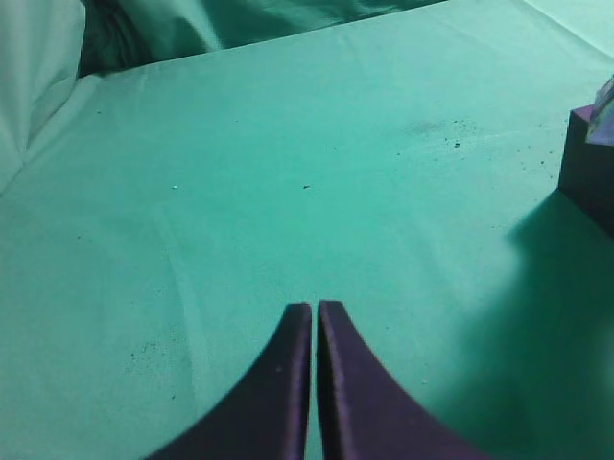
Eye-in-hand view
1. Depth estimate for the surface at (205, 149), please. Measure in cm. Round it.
Approx. 48cm.
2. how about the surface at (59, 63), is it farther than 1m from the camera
No.
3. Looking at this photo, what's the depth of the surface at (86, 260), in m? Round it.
Approx. 0.38m.
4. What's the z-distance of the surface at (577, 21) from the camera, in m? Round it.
Approx. 0.53m.
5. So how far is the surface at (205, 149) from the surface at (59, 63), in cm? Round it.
Approx. 26cm.
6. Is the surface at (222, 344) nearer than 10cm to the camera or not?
No.
